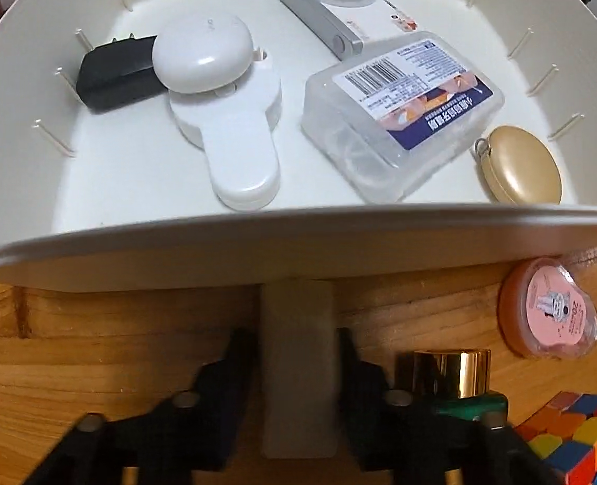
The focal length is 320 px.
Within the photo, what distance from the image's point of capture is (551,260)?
0.389ft

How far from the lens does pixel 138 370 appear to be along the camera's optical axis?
0.380ft

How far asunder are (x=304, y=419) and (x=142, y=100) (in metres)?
0.171

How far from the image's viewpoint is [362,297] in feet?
0.417

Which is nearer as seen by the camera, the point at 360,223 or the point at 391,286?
the point at 360,223

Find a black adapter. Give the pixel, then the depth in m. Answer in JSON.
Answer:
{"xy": [115, 72], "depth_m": 0.130}

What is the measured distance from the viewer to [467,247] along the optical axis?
0.242 feet

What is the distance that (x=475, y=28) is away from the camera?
0.182 metres

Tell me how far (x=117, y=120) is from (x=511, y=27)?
10.77 inches

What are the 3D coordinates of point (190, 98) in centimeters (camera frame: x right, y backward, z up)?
(-4.7, -12.7, 6.4)

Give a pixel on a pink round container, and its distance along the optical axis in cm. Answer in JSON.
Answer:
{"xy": [547, 314], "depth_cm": 11.0}

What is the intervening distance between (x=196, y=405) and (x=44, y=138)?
5.58 inches

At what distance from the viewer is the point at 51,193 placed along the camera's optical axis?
12.4 centimetres

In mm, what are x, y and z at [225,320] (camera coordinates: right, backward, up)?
(-29, -123, -31)

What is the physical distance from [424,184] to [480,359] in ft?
0.268

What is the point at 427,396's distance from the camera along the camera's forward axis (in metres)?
0.094

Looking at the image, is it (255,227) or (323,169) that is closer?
(255,227)

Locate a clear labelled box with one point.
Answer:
(398, 109)

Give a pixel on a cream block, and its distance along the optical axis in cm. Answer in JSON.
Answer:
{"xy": [297, 367], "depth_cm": 10.0}

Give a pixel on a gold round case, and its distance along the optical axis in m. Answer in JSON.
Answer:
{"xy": [519, 168], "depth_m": 0.129}

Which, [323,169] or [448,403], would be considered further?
[323,169]

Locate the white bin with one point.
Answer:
[236, 251]

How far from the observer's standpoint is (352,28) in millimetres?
145
